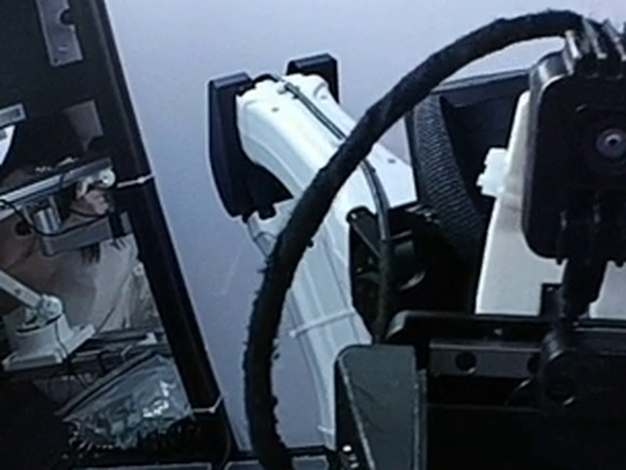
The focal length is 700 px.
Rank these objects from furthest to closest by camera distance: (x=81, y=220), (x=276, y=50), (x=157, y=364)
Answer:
(x=157, y=364), (x=81, y=220), (x=276, y=50)

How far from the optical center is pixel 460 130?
238 millimetres

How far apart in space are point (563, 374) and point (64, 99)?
2.705ft

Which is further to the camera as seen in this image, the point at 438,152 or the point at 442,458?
the point at 438,152

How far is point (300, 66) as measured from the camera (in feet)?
1.690

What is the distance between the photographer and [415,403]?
154mm

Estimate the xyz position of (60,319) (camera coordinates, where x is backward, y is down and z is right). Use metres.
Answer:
(-1.315, 0.155, -0.495)

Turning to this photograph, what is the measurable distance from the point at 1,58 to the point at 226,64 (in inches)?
12.45

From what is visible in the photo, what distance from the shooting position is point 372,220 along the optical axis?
0.351 m

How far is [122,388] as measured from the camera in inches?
41.33

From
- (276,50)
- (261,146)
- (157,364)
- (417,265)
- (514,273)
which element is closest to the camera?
(514,273)

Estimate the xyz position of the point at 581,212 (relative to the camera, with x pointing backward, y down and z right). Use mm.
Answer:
(-149, -6, 59)

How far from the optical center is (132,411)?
0.977 metres

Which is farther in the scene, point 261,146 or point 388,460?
point 261,146

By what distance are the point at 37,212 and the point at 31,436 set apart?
2.071 meters

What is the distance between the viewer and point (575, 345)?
0.549 feet

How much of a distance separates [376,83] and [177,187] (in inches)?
9.49

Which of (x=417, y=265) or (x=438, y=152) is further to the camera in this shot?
(x=417, y=265)

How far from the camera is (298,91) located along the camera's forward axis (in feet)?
1.585

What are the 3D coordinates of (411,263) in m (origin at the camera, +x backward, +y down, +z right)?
(-0.300, 0.012, 0.042)

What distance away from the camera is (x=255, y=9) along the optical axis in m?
0.681

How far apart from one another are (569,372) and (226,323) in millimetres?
645

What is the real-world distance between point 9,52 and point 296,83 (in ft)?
1.622
